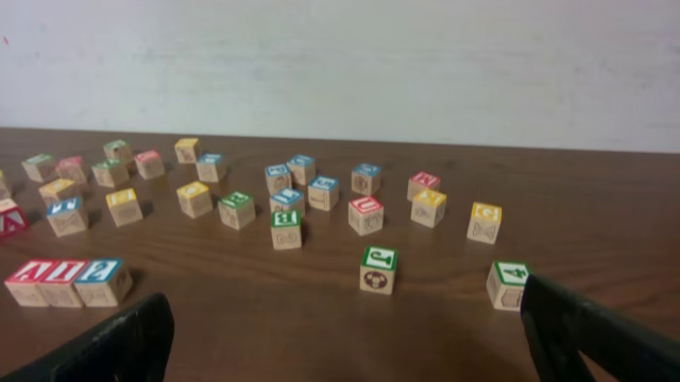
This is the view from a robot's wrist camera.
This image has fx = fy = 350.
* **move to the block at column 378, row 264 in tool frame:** 36 millimetres right, 118 millimetres down, 181 millimetres forward.
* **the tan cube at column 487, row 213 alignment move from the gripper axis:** 161 millimetres right, 108 millimetres down.
